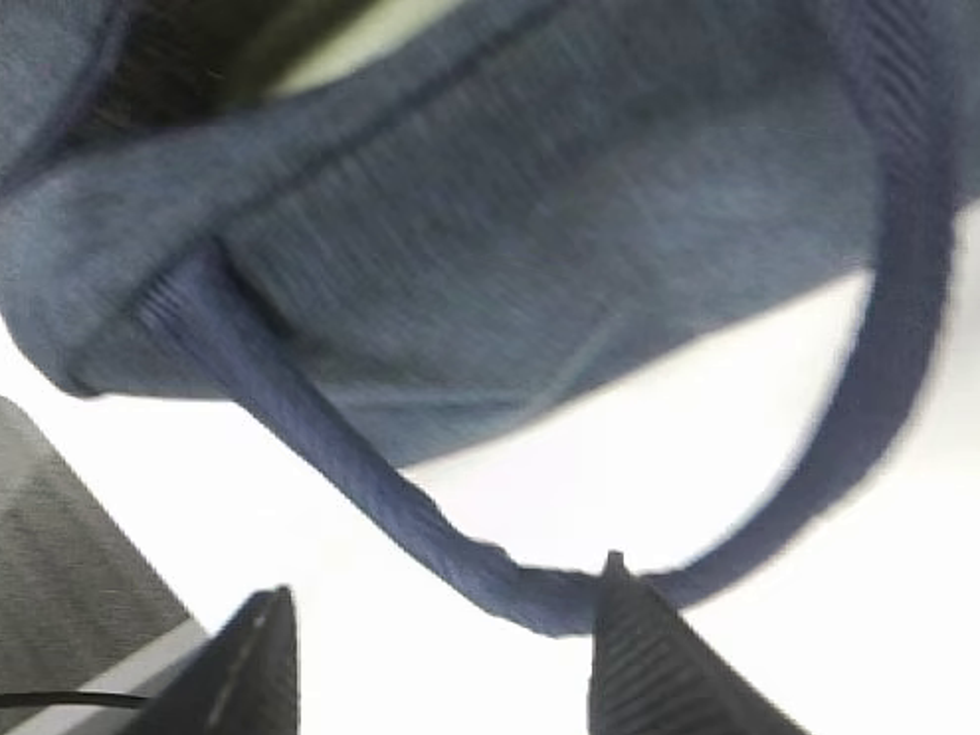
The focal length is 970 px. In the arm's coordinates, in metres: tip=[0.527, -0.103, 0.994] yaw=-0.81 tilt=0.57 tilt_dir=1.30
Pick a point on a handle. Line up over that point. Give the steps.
Handle: pixel (466, 563)
Going straight down, the gripper lands at: (540, 595)
Gap right in the picture ~ -0.011 m
Gap up in the picture ~ 0.006 m
Picture right, in the arm's axes = (cos(yaw), sin(yaw)) = (cos(-0.81), sin(-0.81)) = (0.689, -0.724)
Picture up, in the arm's axes = (-sin(yaw), cos(yaw)) = (0.724, 0.689)
Move = gap right * picture right + gap up * picture up = -0.011 * (0.689, -0.724) + 0.006 * (0.724, 0.689) = (-0.003, 0.012) m
Goal = tip + move = (0.527, -0.103) + (-0.003, 0.012) = (0.524, -0.091) m
Length of the move = sqrt((-0.003)**2 + 0.012**2) = 0.012 m
Lined up before moving (within 0.02 m)? 0.012 < 0.02, so yes
